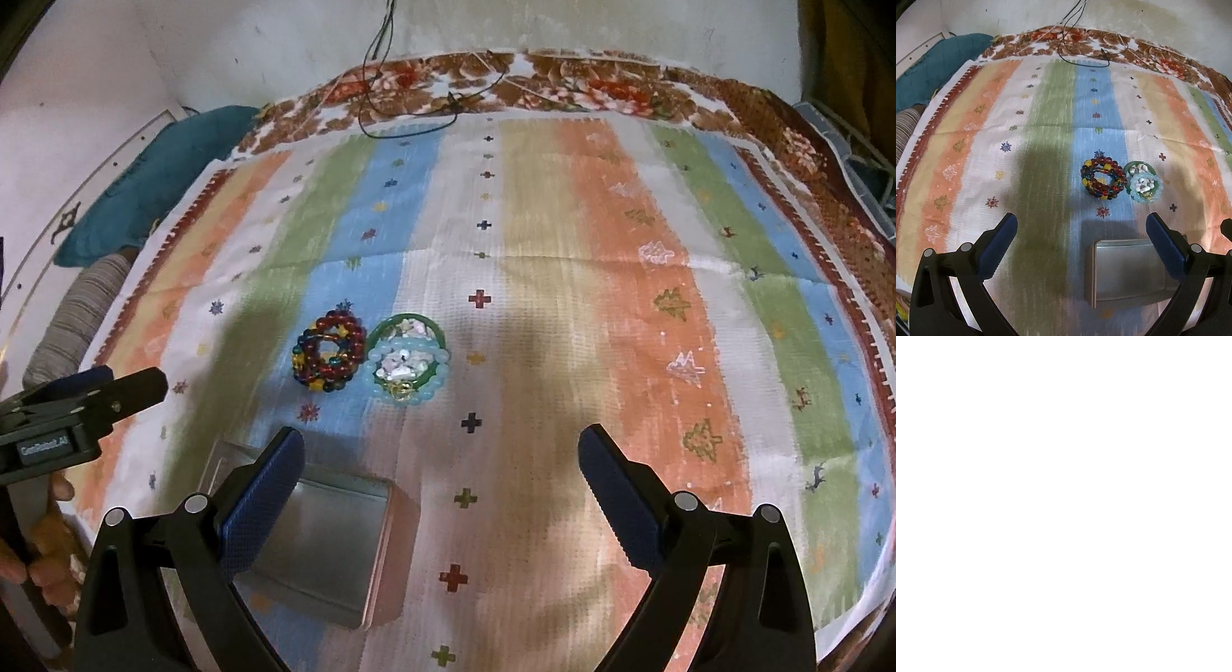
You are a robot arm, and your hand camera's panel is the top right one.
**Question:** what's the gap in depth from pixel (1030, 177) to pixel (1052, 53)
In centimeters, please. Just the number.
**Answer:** 28

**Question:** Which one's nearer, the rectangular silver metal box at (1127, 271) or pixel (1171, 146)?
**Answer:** rectangular silver metal box at (1127, 271)

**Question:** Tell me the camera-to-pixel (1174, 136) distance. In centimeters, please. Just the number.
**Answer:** 34

